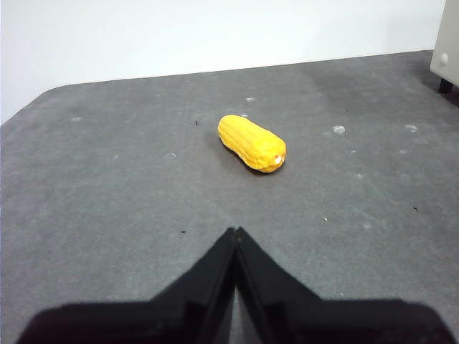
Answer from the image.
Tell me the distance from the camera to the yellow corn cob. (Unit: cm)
36.4 cm
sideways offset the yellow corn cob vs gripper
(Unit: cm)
1.7 cm to the right
